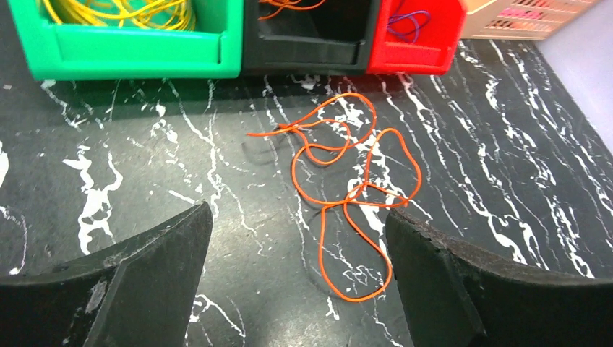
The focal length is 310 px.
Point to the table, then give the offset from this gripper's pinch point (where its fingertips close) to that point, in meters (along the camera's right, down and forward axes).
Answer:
(506, 144), offset (0.263, -0.058, 0.244)

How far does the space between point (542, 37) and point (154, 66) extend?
691mm

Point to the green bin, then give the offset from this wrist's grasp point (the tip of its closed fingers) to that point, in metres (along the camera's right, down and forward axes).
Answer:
(144,55), offset (-0.093, -0.092, 0.041)

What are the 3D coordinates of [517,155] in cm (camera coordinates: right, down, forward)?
(27.8, -2.7, 39.6)

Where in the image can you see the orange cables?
(366, 170)

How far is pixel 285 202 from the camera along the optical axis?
23.4cm

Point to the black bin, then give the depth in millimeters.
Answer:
(310,50), 249 millimeters

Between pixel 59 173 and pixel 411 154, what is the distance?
285mm

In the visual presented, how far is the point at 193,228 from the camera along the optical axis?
12.6 centimetres

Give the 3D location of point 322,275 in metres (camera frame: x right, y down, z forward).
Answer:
(0.016, 0.071, 0.223)

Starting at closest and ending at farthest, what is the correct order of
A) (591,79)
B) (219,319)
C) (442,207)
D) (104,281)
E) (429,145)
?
(104,281) → (219,319) → (442,207) → (429,145) → (591,79)

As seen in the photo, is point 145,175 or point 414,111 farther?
point 414,111

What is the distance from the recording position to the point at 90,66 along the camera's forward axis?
7.00 inches

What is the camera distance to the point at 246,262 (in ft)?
0.67

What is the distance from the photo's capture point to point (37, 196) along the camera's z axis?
0.563 ft

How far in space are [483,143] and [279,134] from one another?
264 mm

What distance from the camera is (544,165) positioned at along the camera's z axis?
0.41 m

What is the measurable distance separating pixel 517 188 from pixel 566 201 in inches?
3.83

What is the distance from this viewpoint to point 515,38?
535 mm

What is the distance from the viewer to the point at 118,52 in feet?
0.60

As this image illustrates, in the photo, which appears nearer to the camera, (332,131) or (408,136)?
(332,131)
